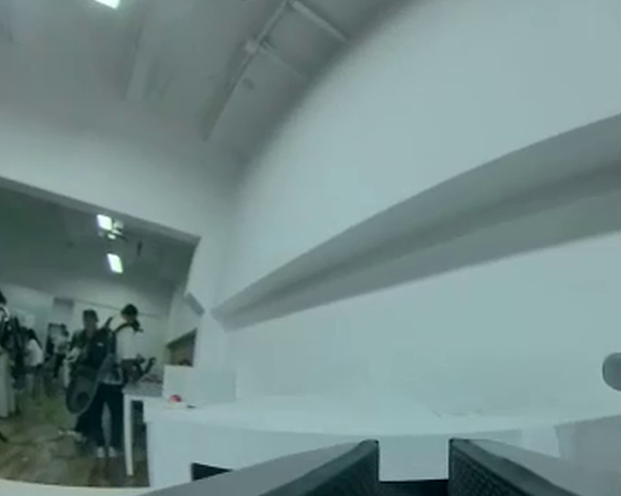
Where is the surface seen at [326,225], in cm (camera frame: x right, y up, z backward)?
(5.2, 8.0, -99.8)

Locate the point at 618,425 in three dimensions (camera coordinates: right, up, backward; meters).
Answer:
(0.249, -0.145, -0.104)

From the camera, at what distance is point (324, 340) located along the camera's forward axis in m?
1.080

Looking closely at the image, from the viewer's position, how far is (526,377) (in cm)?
40.7

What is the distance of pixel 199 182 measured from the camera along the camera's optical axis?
8.753ft

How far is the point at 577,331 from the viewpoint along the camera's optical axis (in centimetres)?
34.9

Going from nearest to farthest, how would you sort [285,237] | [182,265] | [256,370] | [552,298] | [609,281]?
1. [609,281]
2. [552,298]
3. [285,237]
4. [256,370]
5. [182,265]

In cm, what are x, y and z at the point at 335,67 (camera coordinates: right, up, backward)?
(8.3, 110.1, -163.0)

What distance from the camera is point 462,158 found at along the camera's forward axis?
559 mm

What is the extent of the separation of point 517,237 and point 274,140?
6.255 ft

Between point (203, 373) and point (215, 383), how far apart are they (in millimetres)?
109

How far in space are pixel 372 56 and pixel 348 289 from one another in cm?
110.9

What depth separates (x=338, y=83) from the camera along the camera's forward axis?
1.442 meters

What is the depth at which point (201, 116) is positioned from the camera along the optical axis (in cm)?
272.8

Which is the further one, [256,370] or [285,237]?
[256,370]

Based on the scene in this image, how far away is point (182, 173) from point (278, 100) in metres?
1.048

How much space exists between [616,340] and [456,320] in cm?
37.6

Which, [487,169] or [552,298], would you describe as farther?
[487,169]

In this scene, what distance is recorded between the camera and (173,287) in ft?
18.670

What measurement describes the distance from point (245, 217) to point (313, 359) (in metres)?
1.248

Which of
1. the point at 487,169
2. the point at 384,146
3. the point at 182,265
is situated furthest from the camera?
the point at 182,265

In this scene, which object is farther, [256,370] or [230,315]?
[230,315]

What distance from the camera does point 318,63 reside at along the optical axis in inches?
75.46
